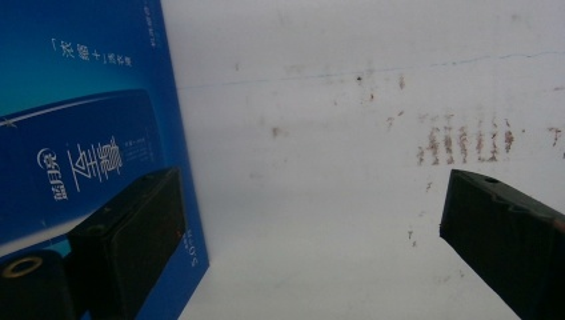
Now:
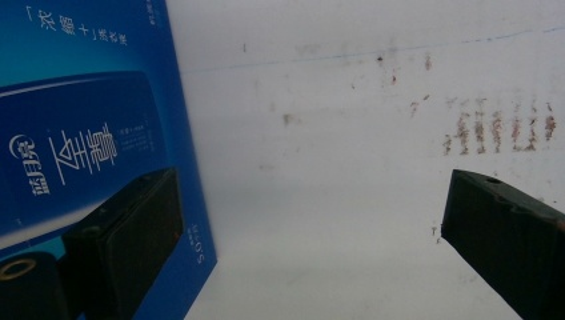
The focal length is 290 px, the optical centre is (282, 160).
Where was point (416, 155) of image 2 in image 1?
[393, 165]
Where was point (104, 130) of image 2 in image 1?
[112, 142]
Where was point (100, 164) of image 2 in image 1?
[108, 173]
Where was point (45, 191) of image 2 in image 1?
[64, 197]
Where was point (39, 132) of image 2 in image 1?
[60, 146]
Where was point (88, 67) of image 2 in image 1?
[99, 87]
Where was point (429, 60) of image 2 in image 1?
[403, 80]
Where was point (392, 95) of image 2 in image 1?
[370, 111]
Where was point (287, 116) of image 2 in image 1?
[275, 129]
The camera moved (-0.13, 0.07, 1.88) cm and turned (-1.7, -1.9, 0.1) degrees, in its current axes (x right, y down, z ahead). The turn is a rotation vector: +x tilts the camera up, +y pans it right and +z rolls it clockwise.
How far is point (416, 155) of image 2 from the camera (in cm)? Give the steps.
In image 1: (393, 165)
Lens distortion: small
With the camera's turn undone = (393, 165) rotated by (1.7, 1.9, -0.1) degrees = (404, 156)
Parallax in x = 404 - 416 = -12 px
Pixels from centre = 404 - 282 = 122 px
Depth = (focal length * move right - pixels from centre * move ahead) / parallax = (290 * (-0.13) - 122 * 1.88) / (-12) = (-37.7 - 229.36) / (-12) = -267.06 / (-12) = 22.3 cm
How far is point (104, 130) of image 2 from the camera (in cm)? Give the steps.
In image 1: (112, 142)
Lens distortion: small
With the camera's turn undone = (112, 142) rotated by (1.7, 1.9, -0.1) degrees = (124, 134)
Parallax in x = 124 - 104 = 20 px
Pixels from centre = 124 - 282 = -158 px
Depth = (focal length * move right - pixels from centre * move ahead) / parallax = (290 * (-0.13) - (-158) * 1.88) / 20 = (-37.7 - (-297.04)) / 20 = 259.34 / 20 = 13.0 cm
